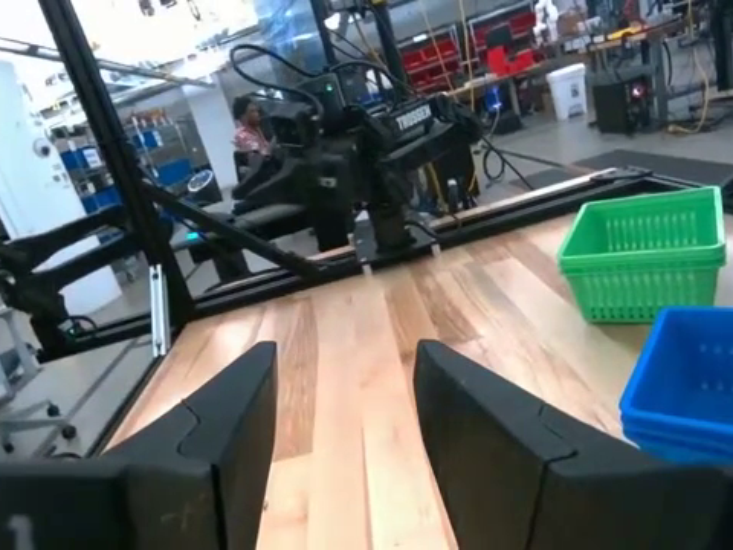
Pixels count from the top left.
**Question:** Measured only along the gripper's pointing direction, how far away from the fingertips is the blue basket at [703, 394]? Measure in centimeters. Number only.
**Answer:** 16.8

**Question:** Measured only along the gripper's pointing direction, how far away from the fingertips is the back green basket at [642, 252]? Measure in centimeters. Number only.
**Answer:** 27.6

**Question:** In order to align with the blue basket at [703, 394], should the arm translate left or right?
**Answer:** right

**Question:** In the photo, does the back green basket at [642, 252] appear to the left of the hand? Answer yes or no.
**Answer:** No.

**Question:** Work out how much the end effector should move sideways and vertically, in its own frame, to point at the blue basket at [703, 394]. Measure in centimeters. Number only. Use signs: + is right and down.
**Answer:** [24.2, 12.2]

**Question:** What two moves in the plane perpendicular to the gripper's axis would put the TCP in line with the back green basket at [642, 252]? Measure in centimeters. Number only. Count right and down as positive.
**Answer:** [25.9, 6.3]

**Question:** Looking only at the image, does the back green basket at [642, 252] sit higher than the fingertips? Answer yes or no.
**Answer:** Yes.

